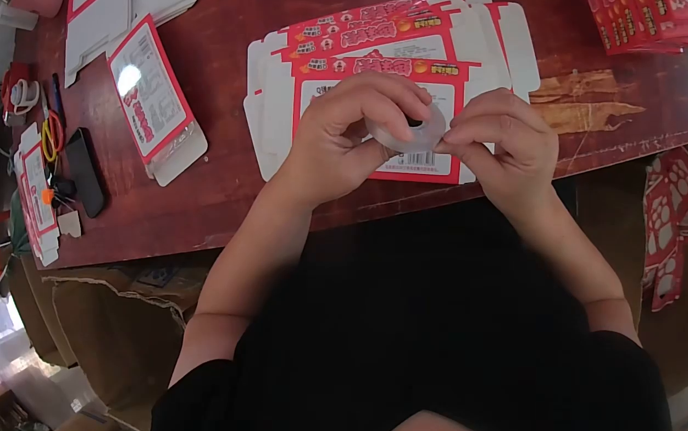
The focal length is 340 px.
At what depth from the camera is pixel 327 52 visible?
14.67 inches

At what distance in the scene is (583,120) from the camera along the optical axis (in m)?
0.337

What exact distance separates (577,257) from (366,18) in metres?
0.357

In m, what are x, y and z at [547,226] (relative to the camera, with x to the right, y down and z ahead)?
(0.171, 0.013, 0.249)

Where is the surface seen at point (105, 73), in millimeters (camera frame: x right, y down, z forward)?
(-440, -239, 459)

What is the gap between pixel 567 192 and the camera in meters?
0.733

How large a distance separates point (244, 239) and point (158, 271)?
0.403 m

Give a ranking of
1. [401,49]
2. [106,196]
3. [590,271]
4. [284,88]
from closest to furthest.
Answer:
1. [590,271]
2. [401,49]
3. [284,88]
4. [106,196]

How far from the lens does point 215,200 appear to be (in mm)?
459

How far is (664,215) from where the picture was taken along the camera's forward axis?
2.303 feet

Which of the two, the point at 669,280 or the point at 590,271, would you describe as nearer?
the point at 590,271

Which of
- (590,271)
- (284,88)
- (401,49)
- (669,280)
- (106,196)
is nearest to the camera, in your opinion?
(590,271)

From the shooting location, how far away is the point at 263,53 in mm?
397

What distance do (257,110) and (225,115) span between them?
0.053m

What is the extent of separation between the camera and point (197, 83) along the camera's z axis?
43.0cm

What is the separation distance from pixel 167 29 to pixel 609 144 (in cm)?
67.1

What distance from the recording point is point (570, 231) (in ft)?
0.861

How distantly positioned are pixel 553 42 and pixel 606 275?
0.290m

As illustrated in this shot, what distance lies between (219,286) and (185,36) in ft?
1.209

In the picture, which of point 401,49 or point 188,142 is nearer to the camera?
point 401,49

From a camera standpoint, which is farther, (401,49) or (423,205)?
(423,205)

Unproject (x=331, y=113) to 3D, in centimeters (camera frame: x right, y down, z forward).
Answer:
(-0.8, -6.6, 21.4)

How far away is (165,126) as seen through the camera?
0.422 metres
